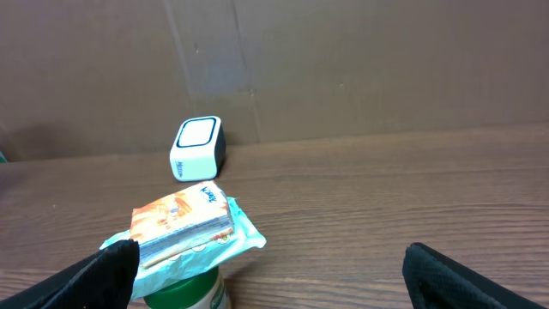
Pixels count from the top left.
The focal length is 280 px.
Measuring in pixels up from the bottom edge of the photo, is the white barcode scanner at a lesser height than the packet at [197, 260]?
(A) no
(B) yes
(A)
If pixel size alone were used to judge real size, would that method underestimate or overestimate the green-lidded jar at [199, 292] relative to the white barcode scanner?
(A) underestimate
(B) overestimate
(B)
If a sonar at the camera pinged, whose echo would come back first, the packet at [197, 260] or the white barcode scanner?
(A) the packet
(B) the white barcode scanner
(A)
